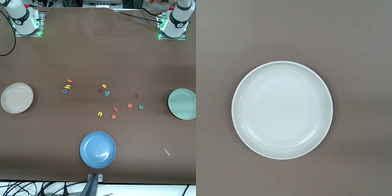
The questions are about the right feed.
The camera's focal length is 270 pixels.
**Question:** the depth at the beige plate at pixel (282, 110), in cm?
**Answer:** 54.9

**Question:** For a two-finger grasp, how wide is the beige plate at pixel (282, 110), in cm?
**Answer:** 20.0

